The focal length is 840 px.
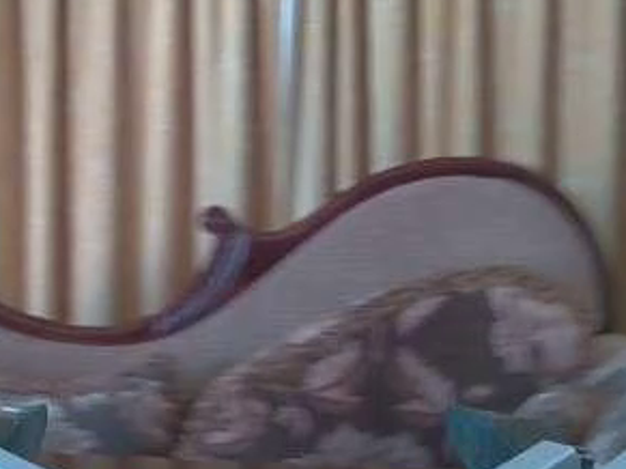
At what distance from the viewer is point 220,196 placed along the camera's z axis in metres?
2.25

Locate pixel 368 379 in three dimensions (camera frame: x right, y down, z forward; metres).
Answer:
(0.094, 0.254, 1.498)

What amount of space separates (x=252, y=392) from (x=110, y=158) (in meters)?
1.02

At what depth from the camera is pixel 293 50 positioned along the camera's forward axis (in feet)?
7.45

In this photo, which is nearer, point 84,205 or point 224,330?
point 224,330

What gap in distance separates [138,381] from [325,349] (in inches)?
14.24

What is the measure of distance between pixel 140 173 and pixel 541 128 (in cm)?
108.7

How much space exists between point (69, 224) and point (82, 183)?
4.80 inches

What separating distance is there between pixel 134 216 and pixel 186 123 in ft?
0.96

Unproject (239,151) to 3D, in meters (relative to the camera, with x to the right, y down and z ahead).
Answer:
(-0.200, -0.224, 2.256)

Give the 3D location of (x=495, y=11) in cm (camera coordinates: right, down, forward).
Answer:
(48.4, -60.0, 232.6)

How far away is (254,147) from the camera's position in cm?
227.6

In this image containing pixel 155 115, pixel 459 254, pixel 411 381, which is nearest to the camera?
pixel 411 381

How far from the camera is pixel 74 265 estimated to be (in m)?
2.30

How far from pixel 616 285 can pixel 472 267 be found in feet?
3.09

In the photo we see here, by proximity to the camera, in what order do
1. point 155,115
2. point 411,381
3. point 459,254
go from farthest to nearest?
point 155,115 → point 459,254 → point 411,381

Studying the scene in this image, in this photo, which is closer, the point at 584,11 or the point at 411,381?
the point at 411,381

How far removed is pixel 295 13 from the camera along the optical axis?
2267mm

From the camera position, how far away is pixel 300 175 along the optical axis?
228.2cm

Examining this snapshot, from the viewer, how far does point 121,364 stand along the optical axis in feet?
5.54

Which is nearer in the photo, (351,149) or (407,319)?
(407,319)

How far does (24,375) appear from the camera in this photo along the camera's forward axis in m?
1.62

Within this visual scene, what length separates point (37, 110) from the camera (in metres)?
2.27
